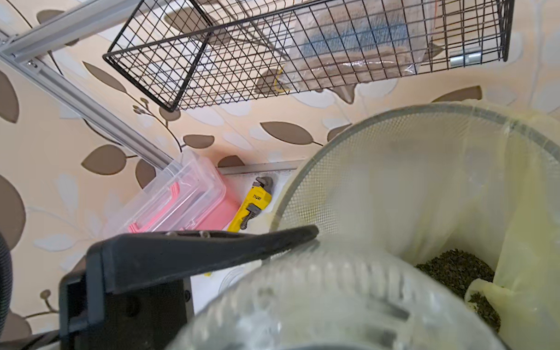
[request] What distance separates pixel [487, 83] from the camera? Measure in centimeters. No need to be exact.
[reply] 42
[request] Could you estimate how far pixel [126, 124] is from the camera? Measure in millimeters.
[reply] 865
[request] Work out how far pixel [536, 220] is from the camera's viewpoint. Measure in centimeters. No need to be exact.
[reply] 21
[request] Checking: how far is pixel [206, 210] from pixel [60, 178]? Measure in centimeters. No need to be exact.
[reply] 34
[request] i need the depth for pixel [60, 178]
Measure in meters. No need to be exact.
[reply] 0.79
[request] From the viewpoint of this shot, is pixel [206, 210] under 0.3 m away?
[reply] No.
